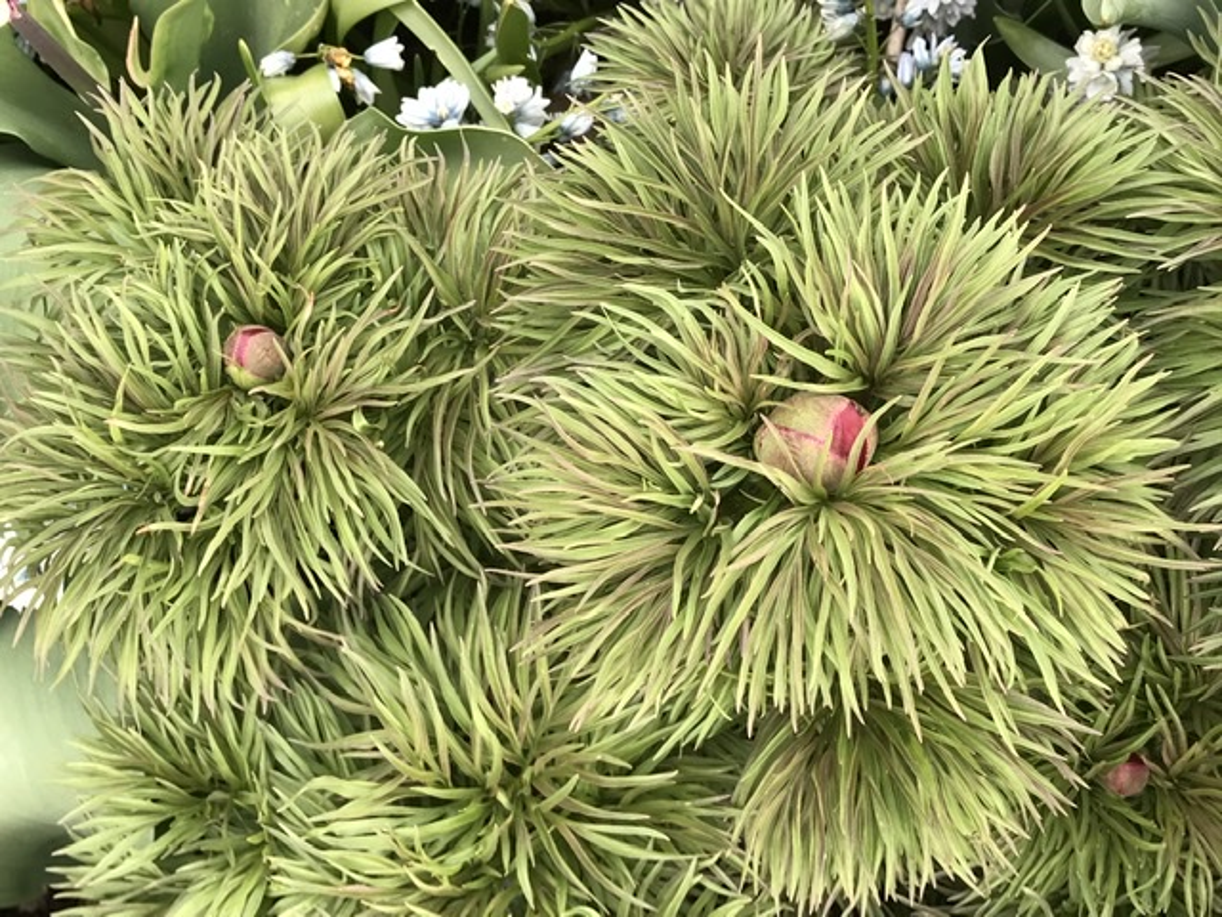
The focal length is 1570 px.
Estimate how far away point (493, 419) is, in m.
0.375
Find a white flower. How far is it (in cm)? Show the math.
Location: (1106, 63)
Opposite edges: (1070, 85), (1140, 42)
Span in the image = sqrt((1140 - 1070)^2 + (85 - 42)^2) = 82 px
Actual span: about 2.3 cm
Distance from the camera = focal length * actual span / span in the image = 1570 * 2.3 / 82 = 44.0 cm
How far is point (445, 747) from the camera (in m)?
0.358
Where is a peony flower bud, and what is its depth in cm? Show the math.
Location: (816, 438)
Opposite edges: (755, 444), (875, 434)
Span in the image = sqrt((875 - 755)^2 + (444 - 434)^2) = 120 px
Actual span: about 2.5 cm
Distance from the camera = focal length * actual span / span in the image = 1570 * 2.5 / 120 = 32.7 cm
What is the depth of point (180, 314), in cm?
35.8
